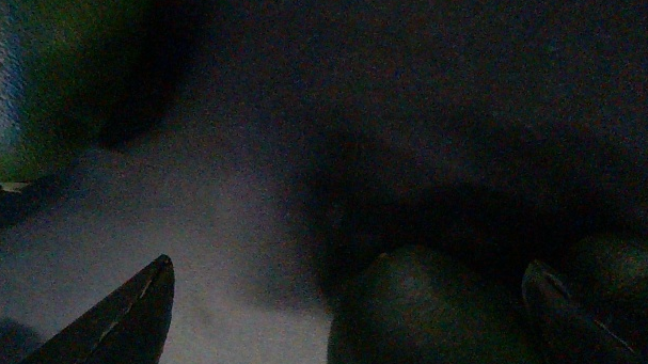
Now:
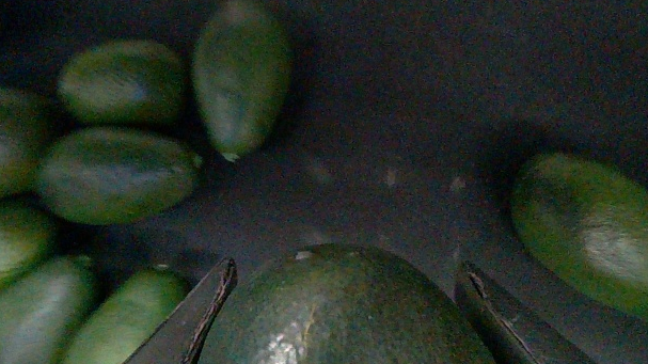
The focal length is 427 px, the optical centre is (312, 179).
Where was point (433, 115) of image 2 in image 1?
[439, 92]
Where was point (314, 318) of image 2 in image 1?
moved
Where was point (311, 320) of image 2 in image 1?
moved
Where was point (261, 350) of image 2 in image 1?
moved
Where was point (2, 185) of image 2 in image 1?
out of view
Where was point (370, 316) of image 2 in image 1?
moved
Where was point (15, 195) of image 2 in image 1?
out of view
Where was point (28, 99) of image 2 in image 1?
out of view
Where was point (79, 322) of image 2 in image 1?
out of view
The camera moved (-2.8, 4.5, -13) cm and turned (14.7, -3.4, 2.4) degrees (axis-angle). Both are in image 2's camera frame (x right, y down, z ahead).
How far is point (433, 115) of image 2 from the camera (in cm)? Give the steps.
Match in image 1: (439, 92)
Lens distortion: small
Without the rotation = (439, 92) rotated by (-14.7, 3.4, -2.4) degrees = (463, 196)
Parallax in y = 196 - 115 = 81 px
Pixels from centre = 196 - 179 = 17 px
Depth = (focal length · move down - pixels from centre · move ahead) / parallax = (427 · 4.5 - 17 · (-13)) / 81 = (1921.5 - (-221)) / 81 = 2142.5 / 81 = 26.5 cm
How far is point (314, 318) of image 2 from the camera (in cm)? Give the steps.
Match in image 1: it moved, so can't triangulate
Estimated depth ≈ 6.4 cm
